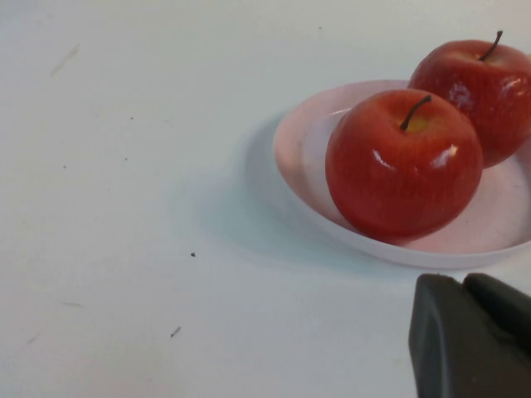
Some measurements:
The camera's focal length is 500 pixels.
Operator: Seen through the back of a slide of this image, which side holds the apple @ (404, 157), left or right?
Robot: left
Operator: If the camera panned left, would the apple's distance from the centre of the view grow?
Robot: yes
